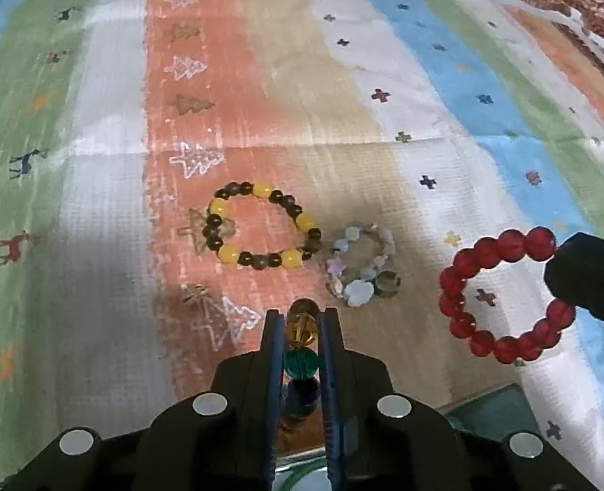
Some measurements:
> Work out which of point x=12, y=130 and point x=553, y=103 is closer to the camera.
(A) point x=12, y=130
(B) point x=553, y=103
A
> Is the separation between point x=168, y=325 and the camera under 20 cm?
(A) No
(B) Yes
A
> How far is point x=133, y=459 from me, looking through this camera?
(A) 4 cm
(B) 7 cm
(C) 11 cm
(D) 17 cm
B
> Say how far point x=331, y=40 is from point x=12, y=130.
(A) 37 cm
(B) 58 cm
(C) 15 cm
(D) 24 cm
A
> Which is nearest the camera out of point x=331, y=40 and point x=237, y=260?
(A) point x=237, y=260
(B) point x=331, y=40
A
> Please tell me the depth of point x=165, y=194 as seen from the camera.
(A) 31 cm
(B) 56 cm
A
